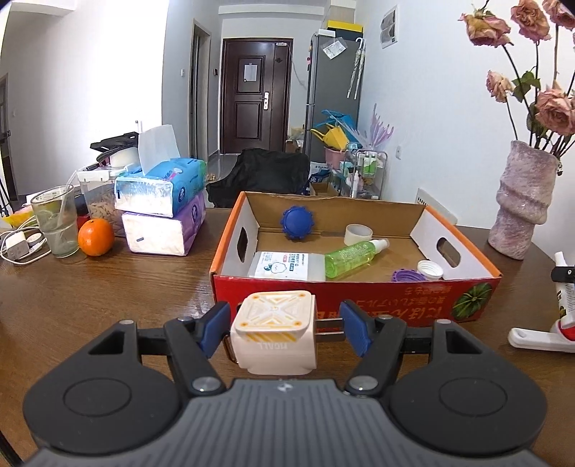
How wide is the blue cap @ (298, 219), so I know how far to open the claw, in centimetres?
5.1cm

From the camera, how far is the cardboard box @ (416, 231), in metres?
0.450m

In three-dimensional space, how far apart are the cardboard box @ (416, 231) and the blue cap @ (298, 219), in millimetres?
221mm

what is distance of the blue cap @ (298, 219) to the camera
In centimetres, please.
41.7cm

